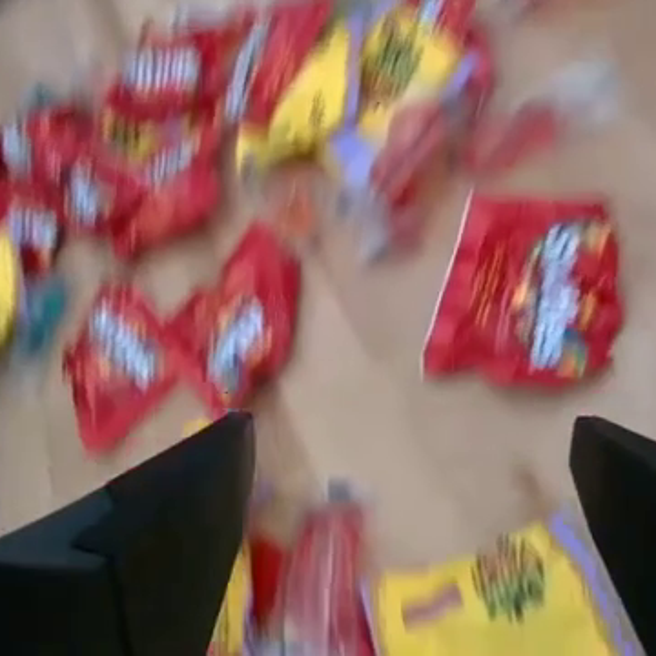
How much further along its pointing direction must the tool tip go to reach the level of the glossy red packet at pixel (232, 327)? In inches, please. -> 6 inches
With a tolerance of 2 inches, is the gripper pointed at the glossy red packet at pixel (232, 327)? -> no
